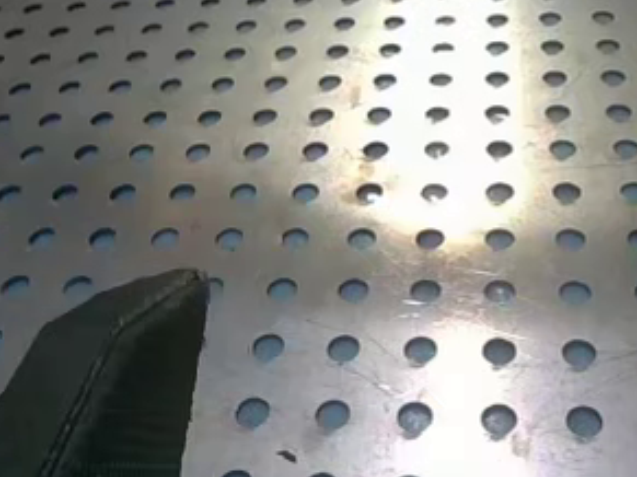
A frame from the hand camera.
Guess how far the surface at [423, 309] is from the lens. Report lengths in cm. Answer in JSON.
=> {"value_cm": 17.7}
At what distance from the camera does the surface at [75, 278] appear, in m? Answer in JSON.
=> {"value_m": 0.197}
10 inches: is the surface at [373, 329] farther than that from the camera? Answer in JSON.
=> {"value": false}
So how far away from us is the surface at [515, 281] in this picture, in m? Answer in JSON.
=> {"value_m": 0.179}
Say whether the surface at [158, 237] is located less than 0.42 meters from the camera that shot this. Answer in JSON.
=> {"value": true}
